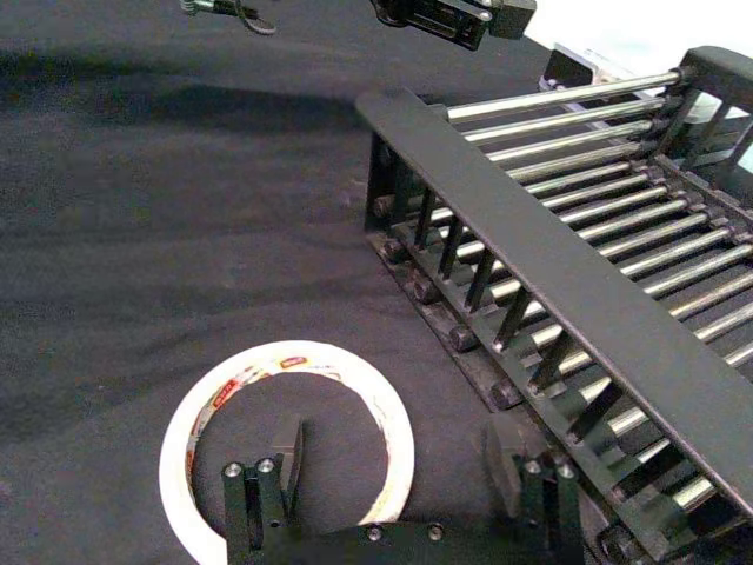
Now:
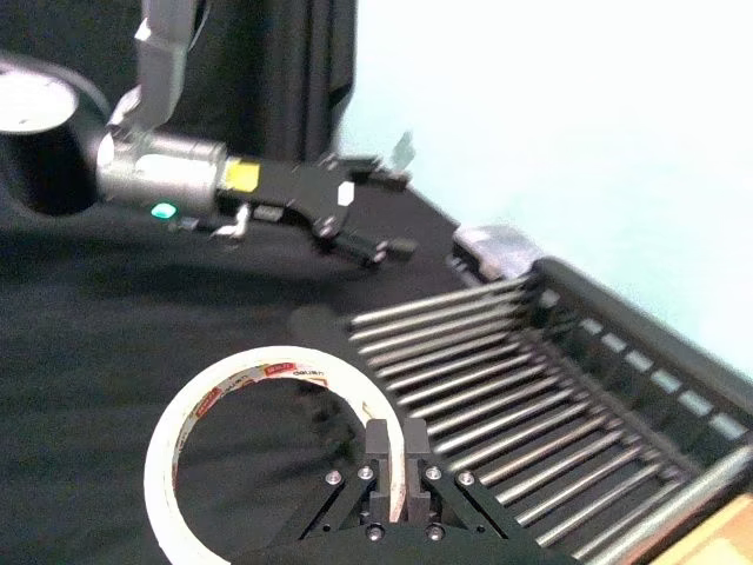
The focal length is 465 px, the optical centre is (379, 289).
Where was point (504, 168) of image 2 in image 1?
out of view
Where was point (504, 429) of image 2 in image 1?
[637, 277]
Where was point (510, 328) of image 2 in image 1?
[634, 157]
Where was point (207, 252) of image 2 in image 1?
[234, 71]
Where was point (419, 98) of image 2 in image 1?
out of view
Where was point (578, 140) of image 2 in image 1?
out of view
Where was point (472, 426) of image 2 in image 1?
hidden
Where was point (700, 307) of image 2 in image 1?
out of view
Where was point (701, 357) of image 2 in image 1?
out of view
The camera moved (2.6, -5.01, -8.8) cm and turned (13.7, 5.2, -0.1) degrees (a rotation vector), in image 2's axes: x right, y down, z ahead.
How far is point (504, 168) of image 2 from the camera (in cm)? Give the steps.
Same point in image 1: out of view, so can't triangulate
Depth by eye ≈ 60.6 cm
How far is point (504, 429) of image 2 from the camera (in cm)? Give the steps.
Same point in image 1: (637, 277)
Lens distortion: small
Corrected for the turn = (637, 277) rotated by (-13.7, -5.2, 0.1) degrees = (589, 388)
Disparity in x = 589 - 504 = 85 px
Pixels from centre = 589 - 379 = 210 px
Depth = (focal length × move right - pixels from centre × move ahead) / disparity = (465 × 2.6 - 210 × (-8.8)) / 85 = (1209 - (-1848)) / 85 = 3057 / 85 = 36.0 cm
